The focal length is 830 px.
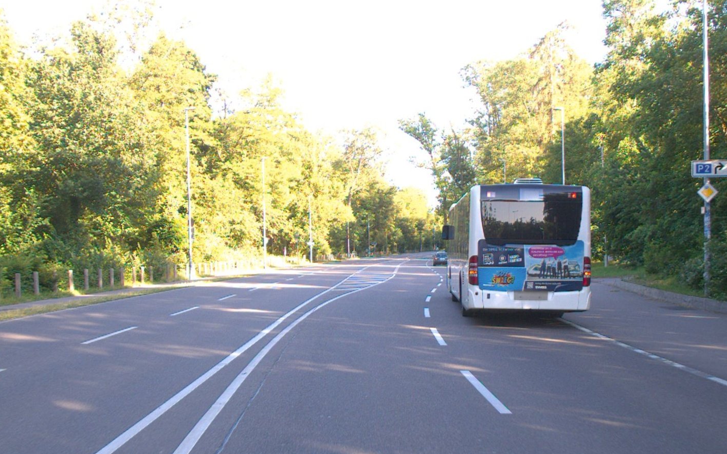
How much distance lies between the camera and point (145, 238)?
55811 millimetres

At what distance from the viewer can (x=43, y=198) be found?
40.5 m

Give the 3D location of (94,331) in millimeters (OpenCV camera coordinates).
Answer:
(-5195, 1932, 15994)

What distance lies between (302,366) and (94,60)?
30.8 m

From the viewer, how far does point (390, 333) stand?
16094 millimetres

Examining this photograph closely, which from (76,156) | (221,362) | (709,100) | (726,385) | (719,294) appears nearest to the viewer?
(726,385)

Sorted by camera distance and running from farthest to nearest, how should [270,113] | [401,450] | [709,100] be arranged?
1. [270,113]
2. [709,100]
3. [401,450]

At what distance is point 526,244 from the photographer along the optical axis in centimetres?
1644

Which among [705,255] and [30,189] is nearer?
[705,255]

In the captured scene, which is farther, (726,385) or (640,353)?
(640,353)

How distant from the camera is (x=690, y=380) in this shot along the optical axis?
10319 mm

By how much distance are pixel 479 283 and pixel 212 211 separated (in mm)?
45799

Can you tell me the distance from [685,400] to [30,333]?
1174 cm

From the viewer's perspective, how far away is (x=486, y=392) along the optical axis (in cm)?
938

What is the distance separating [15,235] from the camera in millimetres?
35721

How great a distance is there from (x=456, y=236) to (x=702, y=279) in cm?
781

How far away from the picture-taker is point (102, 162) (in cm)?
3758

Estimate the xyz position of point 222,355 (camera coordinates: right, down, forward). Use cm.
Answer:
(-215, 186, 1258)

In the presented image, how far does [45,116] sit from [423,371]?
32207mm

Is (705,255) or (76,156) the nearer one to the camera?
(705,255)

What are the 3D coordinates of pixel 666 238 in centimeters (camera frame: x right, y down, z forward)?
(1080, 41, 2968)

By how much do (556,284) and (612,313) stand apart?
5.60 m

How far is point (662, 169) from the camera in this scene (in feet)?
97.7
